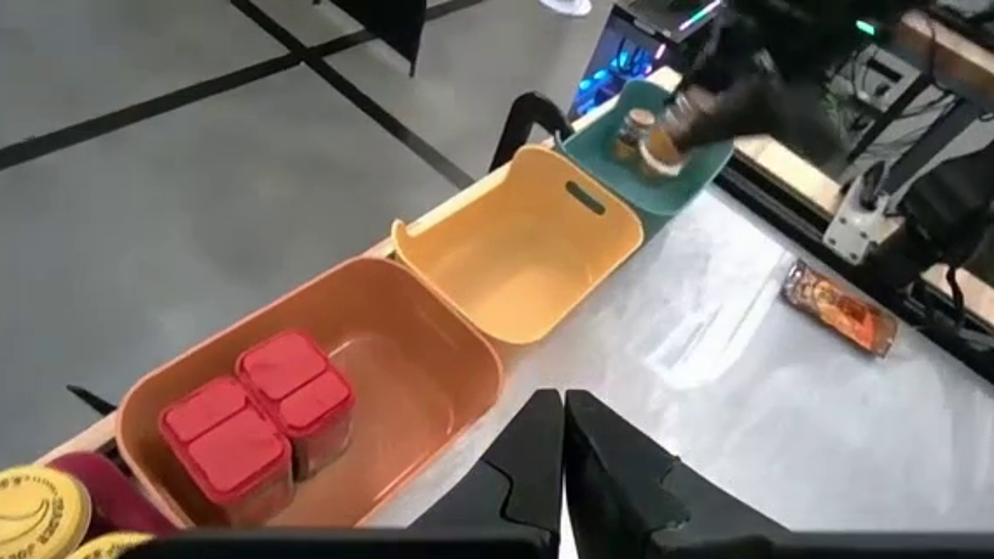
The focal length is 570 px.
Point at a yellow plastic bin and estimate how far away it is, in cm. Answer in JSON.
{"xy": [519, 254], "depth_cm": 55.0}
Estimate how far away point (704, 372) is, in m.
0.53
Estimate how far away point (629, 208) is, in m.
0.52
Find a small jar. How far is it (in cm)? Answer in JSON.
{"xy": [636, 124], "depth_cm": 63.7}
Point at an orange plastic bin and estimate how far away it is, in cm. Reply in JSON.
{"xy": [414, 358], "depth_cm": 44.0}
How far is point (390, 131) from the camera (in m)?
1.91
